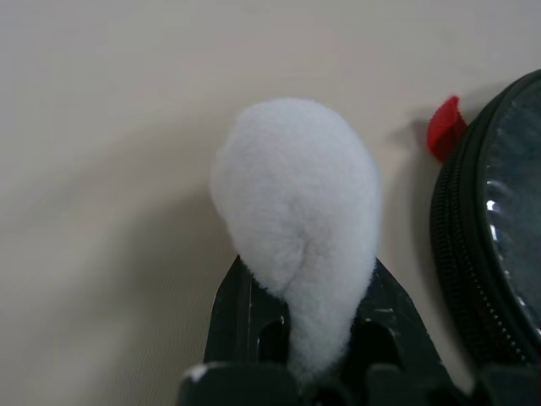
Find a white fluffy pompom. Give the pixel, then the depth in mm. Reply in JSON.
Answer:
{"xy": [296, 220], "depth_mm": 61}

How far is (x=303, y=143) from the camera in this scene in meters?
0.06

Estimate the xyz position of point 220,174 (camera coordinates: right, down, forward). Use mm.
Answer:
(-11, -6, 70)

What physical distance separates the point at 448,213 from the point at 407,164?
32 millimetres

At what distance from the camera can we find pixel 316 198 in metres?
0.06

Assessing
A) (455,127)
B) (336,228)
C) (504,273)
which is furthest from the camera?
(455,127)

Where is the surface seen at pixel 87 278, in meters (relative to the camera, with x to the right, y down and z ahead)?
(-0.055, 0.022, 0.099)

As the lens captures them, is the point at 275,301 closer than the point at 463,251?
Yes

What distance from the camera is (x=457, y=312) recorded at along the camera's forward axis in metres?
0.10

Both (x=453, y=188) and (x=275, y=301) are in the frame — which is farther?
(x=453, y=188)

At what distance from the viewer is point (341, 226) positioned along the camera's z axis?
6.0cm

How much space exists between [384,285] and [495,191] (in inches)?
2.75

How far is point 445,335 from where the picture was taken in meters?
0.10

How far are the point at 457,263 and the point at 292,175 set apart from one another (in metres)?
0.07

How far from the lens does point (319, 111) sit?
7.0 cm

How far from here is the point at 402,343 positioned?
57mm

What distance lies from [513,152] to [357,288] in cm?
9.7

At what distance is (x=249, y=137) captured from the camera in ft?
0.22
